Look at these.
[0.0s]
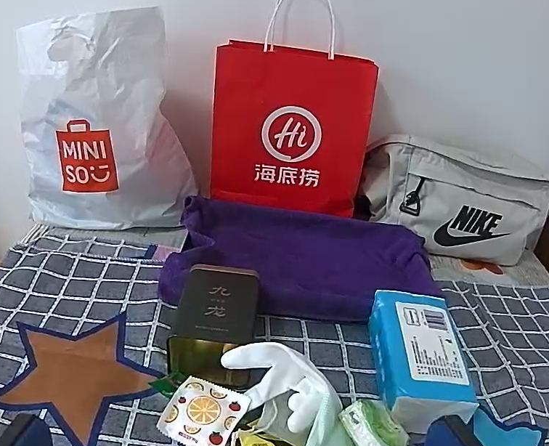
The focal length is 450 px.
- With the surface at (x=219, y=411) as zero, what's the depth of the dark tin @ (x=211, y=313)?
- ~2.7 inches
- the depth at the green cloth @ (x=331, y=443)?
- ~12.2 inches
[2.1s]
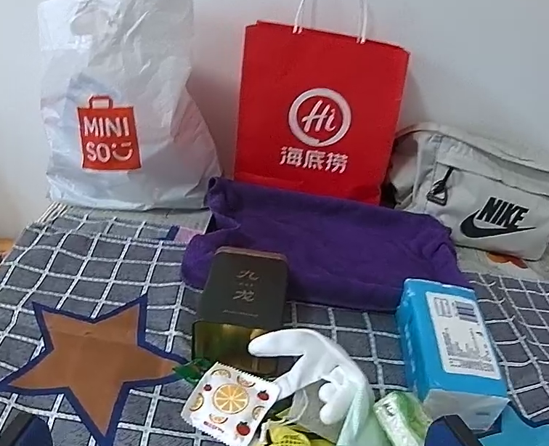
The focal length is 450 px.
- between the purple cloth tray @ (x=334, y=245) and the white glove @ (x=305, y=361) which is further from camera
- the purple cloth tray
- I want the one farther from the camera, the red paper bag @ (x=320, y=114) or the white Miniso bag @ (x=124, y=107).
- the red paper bag
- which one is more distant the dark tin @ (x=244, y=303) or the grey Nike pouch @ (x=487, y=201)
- the grey Nike pouch
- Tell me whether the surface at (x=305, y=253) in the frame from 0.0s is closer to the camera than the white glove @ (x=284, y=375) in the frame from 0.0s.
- no
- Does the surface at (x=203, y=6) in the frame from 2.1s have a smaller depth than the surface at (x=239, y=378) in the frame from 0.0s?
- no
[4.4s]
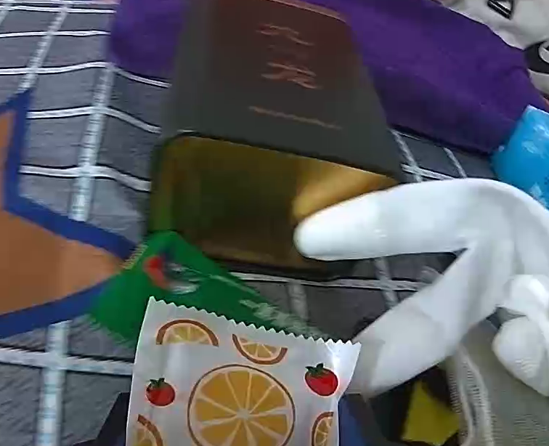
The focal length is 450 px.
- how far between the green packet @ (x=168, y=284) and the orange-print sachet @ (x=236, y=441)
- ~2.2 inches
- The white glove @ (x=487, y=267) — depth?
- ~4.8 inches
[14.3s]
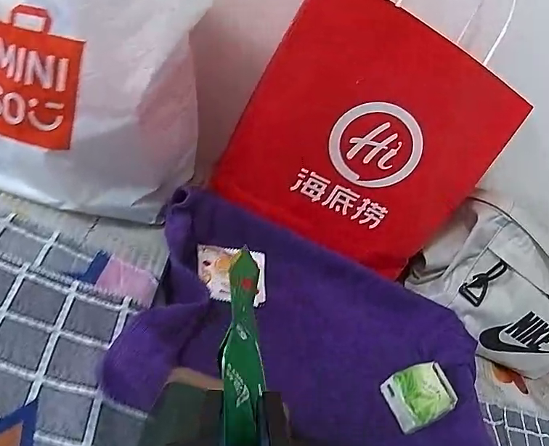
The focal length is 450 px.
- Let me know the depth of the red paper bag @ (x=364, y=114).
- ~14.7 inches
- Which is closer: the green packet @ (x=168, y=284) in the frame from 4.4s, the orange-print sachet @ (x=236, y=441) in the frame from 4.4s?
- the orange-print sachet
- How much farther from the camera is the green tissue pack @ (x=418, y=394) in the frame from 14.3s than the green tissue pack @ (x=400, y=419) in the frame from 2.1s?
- 2.8 inches
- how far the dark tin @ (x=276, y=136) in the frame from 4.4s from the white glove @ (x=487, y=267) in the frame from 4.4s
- ~2.8 inches
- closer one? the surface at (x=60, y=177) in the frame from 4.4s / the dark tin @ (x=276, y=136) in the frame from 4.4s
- the dark tin @ (x=276, y=136) in the frame from 4.4s
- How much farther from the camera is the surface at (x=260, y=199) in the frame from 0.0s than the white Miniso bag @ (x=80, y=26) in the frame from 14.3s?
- 17.6 inches
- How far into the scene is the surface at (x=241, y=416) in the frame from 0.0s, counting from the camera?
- ~13.5 inches
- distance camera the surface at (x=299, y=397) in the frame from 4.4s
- ~4.1 inches
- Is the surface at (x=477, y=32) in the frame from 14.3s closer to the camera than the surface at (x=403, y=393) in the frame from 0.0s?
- no
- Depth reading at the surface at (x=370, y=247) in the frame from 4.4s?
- ~5.2 inches
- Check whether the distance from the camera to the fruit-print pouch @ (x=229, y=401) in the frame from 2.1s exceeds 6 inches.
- yes
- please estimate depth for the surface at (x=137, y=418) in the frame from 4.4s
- ~3.7 inches
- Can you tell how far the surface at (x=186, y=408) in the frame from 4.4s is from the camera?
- ~3.8 inches
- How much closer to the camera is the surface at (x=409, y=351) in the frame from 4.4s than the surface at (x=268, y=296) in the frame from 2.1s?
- 11.4 inches
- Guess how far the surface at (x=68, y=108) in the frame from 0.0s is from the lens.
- ~20.5 inches
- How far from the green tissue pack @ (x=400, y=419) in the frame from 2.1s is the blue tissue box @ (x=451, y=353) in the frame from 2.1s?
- ~4.4 inches
